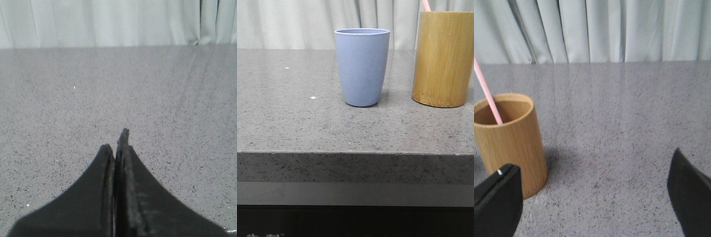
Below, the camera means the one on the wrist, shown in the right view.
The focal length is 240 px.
Quick one: depth of the holder at (508, 142)?
286 mm
I need to know: is the chopstick at (480, 77) over 200 mm from the camera?
yes
What depth would a depth sensor at the camera report for the spot at (688, 89)?
589 mm
distance from camera to the spot at (608, 114)?
517 mm
Measure how far the holder at (508, 142) and the chopstick at (480, 77) are from each other.
104 mm
